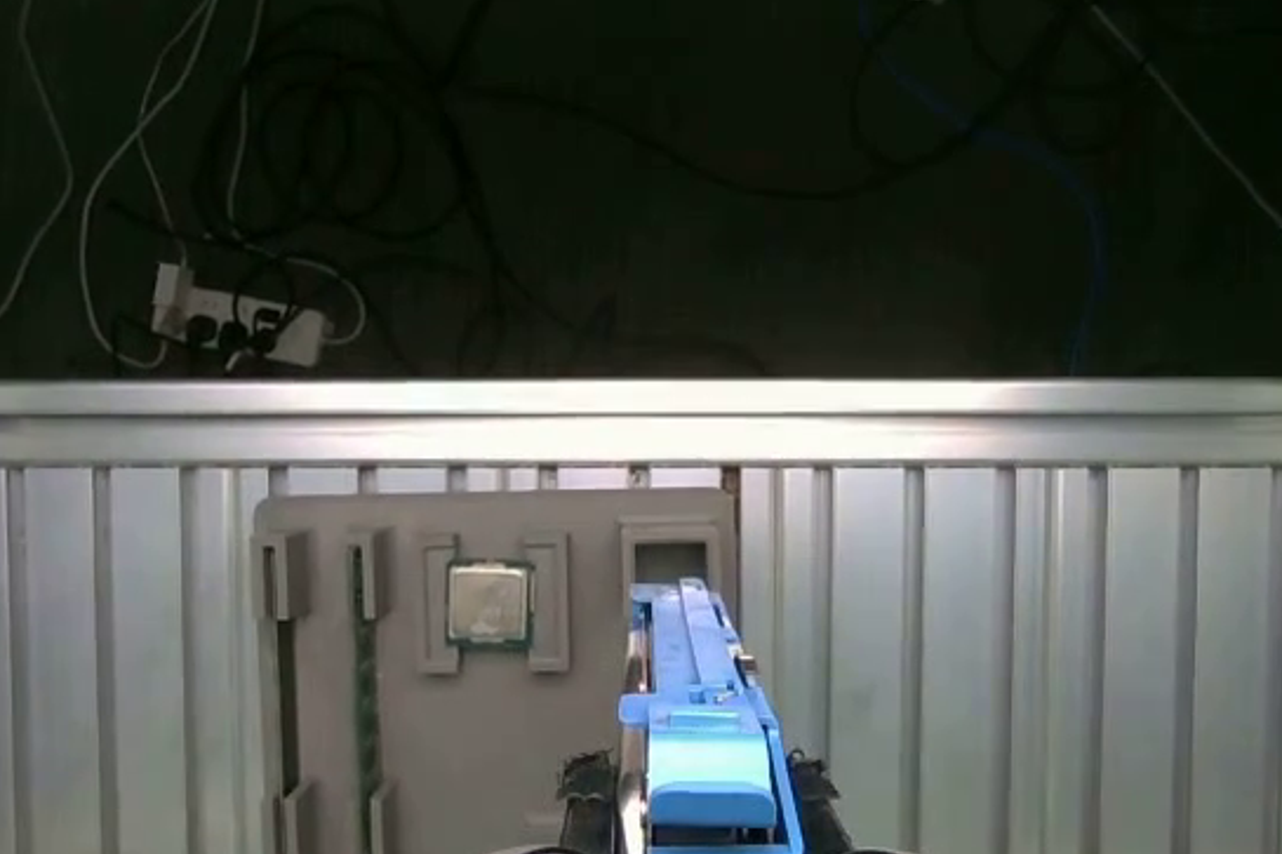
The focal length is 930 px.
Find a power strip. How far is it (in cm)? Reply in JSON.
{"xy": [236, 311], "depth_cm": 122.4}
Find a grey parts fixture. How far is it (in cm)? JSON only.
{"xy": [410, 831], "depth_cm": 40.5}
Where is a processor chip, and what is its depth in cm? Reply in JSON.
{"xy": [488, 605], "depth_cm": 38.9}
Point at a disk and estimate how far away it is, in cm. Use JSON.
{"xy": [685, 666], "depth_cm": 18.0}
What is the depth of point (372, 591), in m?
0.378
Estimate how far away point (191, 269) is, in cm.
124.0
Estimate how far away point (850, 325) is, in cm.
122.6
